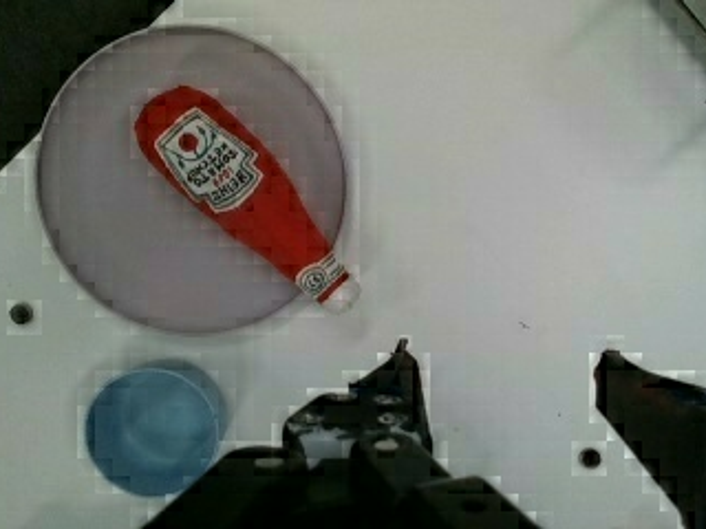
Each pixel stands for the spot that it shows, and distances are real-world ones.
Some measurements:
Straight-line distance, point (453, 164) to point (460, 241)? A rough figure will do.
6 centimeters.

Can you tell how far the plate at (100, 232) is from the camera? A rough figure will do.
53 centimeters.

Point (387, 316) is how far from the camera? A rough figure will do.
54 centimeters.

